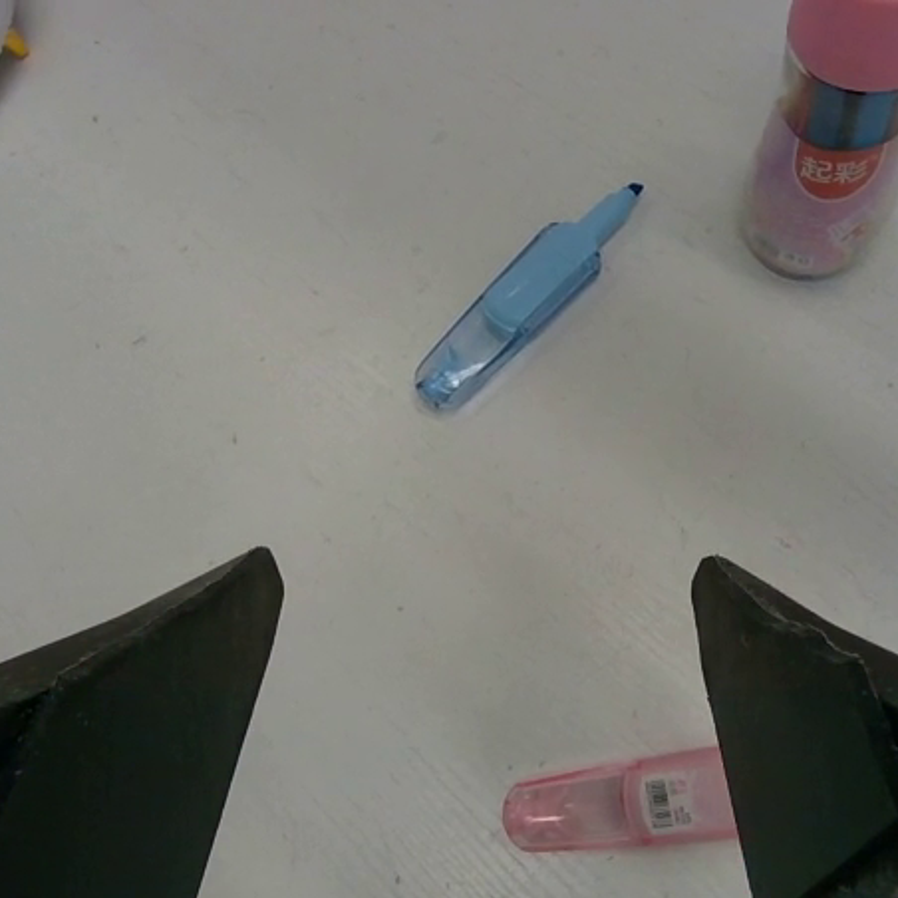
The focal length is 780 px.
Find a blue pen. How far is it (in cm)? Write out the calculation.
Location: (517, 308)
Opposite edges: (423, 399), (639, 182)
Span in the image = √((639 − 423)² + (399 − 182)²) = 306 px
Physical span ≈ 11.8 cm
Depth = focal length × physical span / span in the image = 780 × 11.8 / 306 = 30.1 cm
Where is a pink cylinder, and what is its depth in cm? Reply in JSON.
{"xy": [845, 140], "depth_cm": 21.5}
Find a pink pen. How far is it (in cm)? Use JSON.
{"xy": [626, 805], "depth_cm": 23.2}
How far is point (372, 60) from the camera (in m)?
0.345
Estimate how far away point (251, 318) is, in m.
0.317
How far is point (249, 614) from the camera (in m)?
0.136
